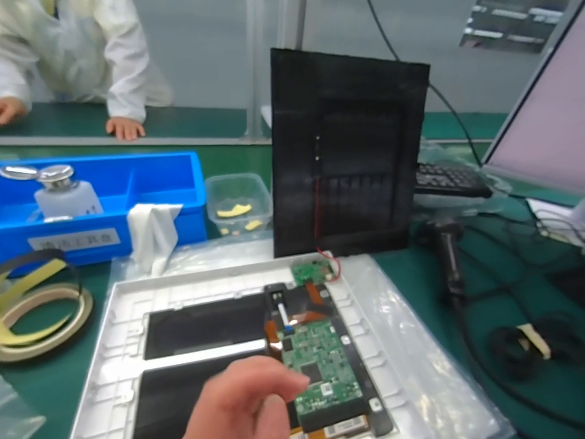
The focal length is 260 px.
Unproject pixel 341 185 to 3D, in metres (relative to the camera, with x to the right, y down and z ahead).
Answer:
(0.078, -0.054, 0.419)

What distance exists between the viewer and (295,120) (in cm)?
36.4

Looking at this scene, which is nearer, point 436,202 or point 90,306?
point 90,306

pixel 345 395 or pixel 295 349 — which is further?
pixel 295 349

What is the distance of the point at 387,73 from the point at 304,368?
0.411 metres

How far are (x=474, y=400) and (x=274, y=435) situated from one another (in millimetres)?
286

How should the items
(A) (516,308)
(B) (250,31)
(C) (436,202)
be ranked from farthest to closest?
(B) (250,31), (C) (436,202), (A) (516,308)

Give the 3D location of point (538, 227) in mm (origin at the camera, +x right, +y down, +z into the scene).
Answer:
(538, 17, 578)

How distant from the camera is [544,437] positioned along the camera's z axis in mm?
274

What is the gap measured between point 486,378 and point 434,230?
23.1 centimetres

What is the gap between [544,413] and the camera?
0.293 meters

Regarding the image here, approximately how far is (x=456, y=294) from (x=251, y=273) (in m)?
0.300

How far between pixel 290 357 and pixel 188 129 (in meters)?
0.885

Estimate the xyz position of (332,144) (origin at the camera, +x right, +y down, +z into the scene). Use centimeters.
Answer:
(5.9, -11.1, 39.2)

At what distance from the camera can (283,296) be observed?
0.369 m

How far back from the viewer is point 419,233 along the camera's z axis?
502 mm

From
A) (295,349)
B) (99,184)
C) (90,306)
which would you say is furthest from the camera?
(99,184)

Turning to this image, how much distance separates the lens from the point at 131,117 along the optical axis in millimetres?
859

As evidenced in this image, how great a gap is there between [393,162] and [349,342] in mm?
285

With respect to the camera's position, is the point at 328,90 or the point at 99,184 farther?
the point at 99,184

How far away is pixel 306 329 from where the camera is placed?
1.075 feet

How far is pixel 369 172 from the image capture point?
16.74 inches

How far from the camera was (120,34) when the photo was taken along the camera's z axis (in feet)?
2.605
